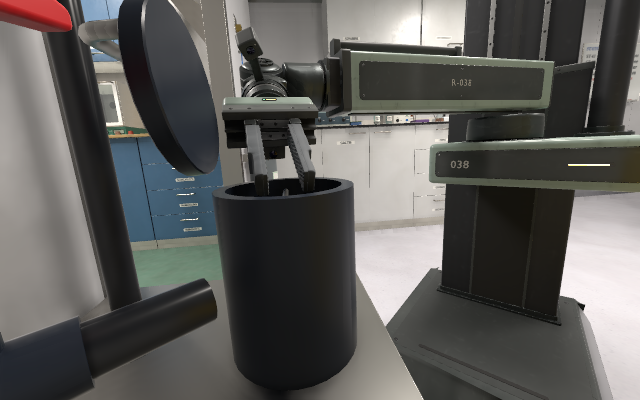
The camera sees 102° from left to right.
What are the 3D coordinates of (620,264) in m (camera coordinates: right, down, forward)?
(1.764, 0.379, 1.537)

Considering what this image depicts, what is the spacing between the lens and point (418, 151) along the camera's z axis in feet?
7.39

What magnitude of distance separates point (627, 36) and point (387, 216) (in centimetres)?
189.5

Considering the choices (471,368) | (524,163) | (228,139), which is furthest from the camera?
(471,368)

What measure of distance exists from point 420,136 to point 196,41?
2.22 meters

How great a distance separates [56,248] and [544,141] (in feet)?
2.49

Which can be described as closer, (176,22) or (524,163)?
(176,22)

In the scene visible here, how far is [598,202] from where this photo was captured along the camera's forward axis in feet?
9.57

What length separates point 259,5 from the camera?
243.9cm

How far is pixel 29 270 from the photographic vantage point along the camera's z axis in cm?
28.2

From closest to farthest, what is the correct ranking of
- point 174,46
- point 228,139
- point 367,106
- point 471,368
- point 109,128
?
point 174,46 → point 228,139 → point 367,106 → point 471,368 → point 109,128

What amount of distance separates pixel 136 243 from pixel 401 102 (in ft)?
7.87

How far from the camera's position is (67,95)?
289 mm

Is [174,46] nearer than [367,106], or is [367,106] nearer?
[174,46]

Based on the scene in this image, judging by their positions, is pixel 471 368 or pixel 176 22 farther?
pixel 471 368

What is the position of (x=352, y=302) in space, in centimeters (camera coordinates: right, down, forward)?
(3.0, 9.6, 24.5)

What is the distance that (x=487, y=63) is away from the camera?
0.49 m

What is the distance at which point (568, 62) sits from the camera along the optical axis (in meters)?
0.61

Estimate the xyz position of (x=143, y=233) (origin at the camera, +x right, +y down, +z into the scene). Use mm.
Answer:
(-1421, 270, 2108)

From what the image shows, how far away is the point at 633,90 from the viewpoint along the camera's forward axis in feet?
9.90

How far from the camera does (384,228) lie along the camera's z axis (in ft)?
7.79

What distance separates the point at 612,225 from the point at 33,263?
10.969ft

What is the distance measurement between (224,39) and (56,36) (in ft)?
4.21
